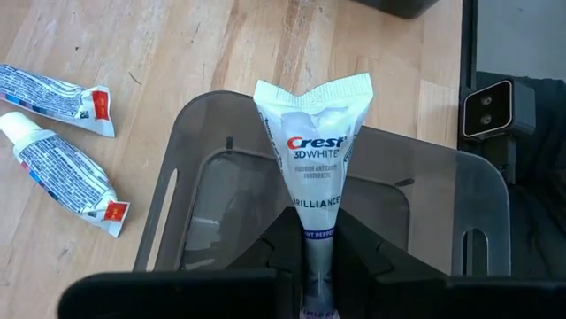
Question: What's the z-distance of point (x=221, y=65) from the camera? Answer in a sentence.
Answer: The estimated depth of point (x=221, y=65) from the camera is 24 cm.

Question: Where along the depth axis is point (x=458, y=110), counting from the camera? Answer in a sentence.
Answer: The distance from the camera to point (x=458, y=110) is 29 cm.

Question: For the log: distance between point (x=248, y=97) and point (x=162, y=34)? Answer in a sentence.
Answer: The direct distance between point (x=248, y=97) and point (x=162, y=34) works out to 14 cm.

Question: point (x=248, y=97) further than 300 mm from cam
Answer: No

